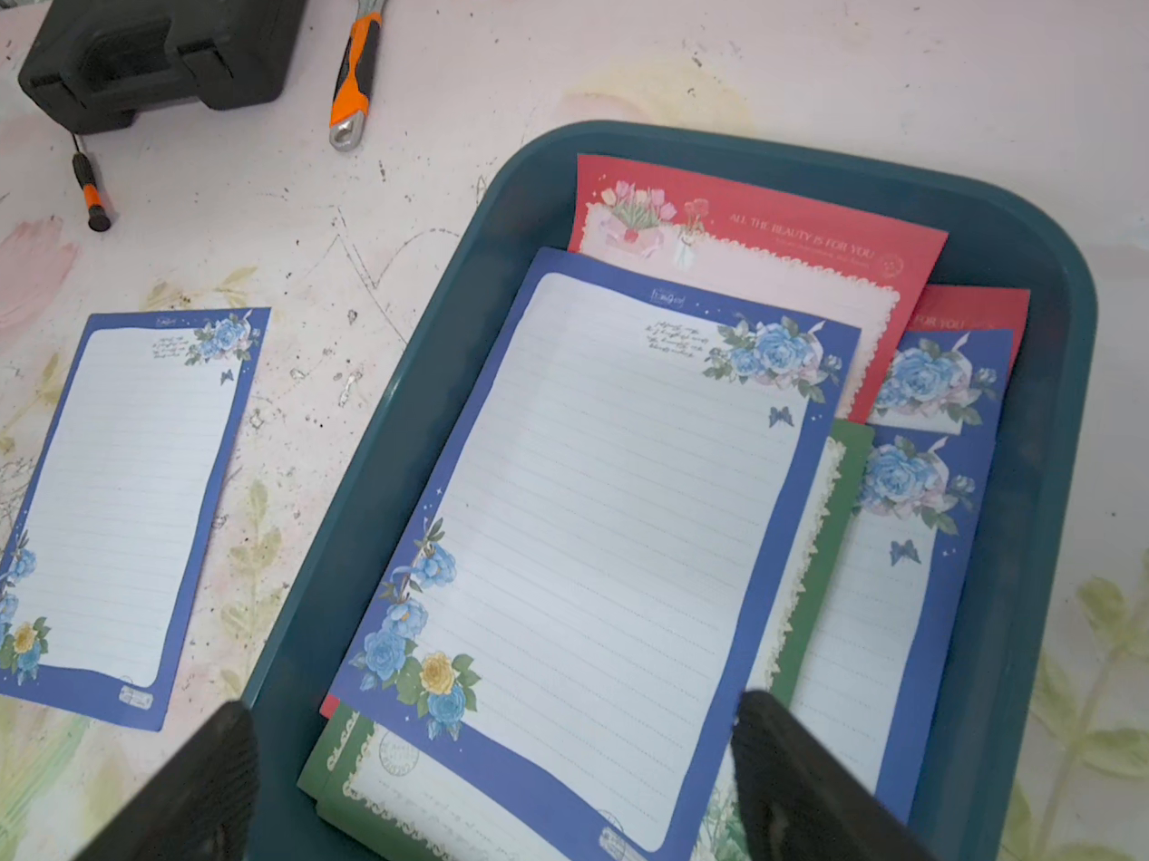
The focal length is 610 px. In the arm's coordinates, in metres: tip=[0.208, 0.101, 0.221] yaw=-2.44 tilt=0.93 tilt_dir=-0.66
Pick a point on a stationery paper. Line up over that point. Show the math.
Stationery paper: pixel (606, 531)
Where the gripper would land: (612, 706)
Gap right in the image: about 0.003 m
Gap up in the image: about 0.071 m
Image right, in the arm's axes = (cos(yaw), sin(yaw)) = (cos(-2.44), sin(-2.44)) = (-0.764, -0.645)
Image up, in the arm's axes = (-sin(yaw), cos(yaw)) = (0.645, -0.764)
Move = gap right * image right + gap up * image up = 0.003 * (-0.764, -0.645) + 0.071 * (0.645, -0.764) = (0.044, -0.056) m
New position = tip + move = (0.208, 0.101) + (0.044, -0.056) = (0.252, 0.045) m
Length of the move = sqrt(0.044^2 + (-0.056)^2) = 0.071 m
Already lined up (within 0.02 m)? 0.071 >= 0.02, so no
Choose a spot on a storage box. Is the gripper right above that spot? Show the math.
Storage box: pixel (1047, 418)
Where the gripper would land: (612, 706)
Gap right in the image: about 0.164 m
Gap up in the image: about 0.087 m
Image right, in the arm's axes = (cos(yaw), sin(yaw)) = (cos(-2.44), sin(-2.44)) = (-0.764, -0.645)
Image up, in the arm's axes = (-sin(yaw), cos(yaw)) = (0.645, -0.764)
Move = gap right * image right + gap up * image up = 0.164 * (-0.764, -0.645) + 0.087 * (0.645, -0.764) = (-0.069, -0.172) m
New position = tip + move = (0.208, 0.101) + (-0.069, -0.172) = (0.139, -0.071) m
Length of the move = sqrt((-0.069)^2 + (-0.172)^2) = 0.185 m
Lined up (within 0.02 m)? 0.185 >= 0.02, so no
